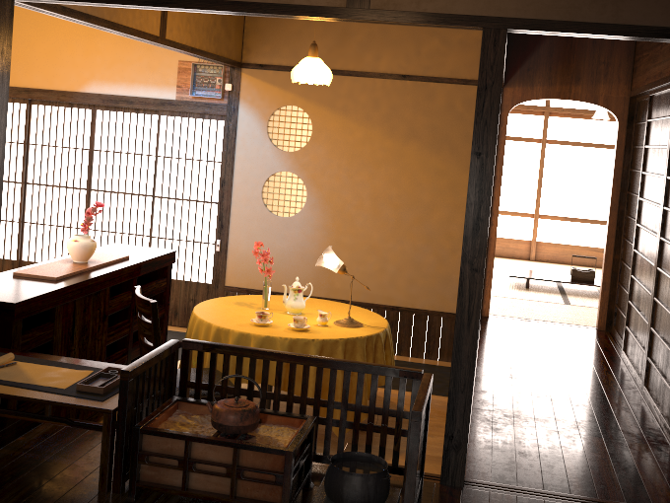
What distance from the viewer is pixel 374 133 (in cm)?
770

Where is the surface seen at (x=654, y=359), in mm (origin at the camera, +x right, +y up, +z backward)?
(1979, -664, -5459)

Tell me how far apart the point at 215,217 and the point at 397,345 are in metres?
3.02

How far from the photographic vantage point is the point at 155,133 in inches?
398

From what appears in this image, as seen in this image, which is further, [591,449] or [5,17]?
[591,449]

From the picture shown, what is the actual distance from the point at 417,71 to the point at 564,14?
4008 mm

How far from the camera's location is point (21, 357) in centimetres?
411

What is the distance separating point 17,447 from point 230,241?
4255mm

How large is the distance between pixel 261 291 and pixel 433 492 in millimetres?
4409

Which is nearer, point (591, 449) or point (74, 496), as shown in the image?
point (74, 496)

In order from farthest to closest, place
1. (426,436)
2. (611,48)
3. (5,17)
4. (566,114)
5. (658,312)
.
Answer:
(566,114) → (611,48) → (658,312) → (5,17) → (426,436)

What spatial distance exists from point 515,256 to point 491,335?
497 centimetres

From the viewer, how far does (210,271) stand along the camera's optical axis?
9.95m

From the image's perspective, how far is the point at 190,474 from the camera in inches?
136

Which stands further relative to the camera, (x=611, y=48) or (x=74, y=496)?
(x=611, y=48)

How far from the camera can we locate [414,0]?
3.71 m

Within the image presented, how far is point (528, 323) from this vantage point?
7603 millimetres

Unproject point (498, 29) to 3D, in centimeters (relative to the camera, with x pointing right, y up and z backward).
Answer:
(69, 94, -365)

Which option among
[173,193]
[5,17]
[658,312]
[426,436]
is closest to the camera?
[426,436]

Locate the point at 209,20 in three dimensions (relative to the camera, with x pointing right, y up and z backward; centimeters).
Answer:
(-101, 185, -688)

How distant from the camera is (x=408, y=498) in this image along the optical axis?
3.34 m

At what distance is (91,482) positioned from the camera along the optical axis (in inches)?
144

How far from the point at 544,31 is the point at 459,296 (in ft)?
3.90
